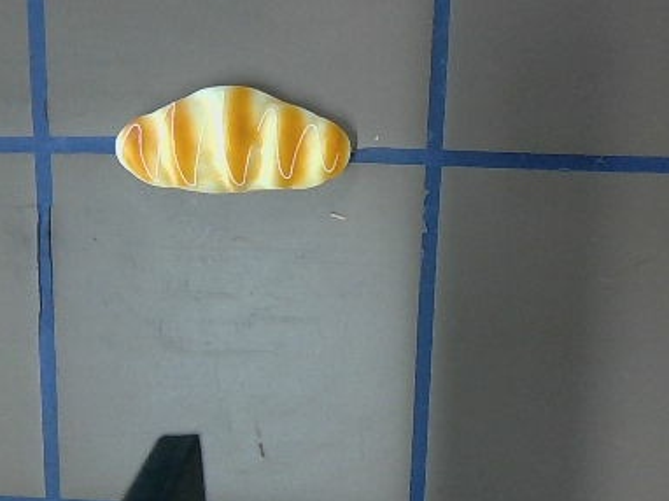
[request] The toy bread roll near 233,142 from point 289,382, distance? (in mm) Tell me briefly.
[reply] A string stretched from the toy bread roll near 233,142 to point 289,382 would measure 161 millimeters.
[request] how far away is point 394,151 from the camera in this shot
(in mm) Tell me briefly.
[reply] The z-distance from the camera to point 394,151 is 507 millimeters.
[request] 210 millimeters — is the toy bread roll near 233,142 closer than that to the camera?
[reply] no
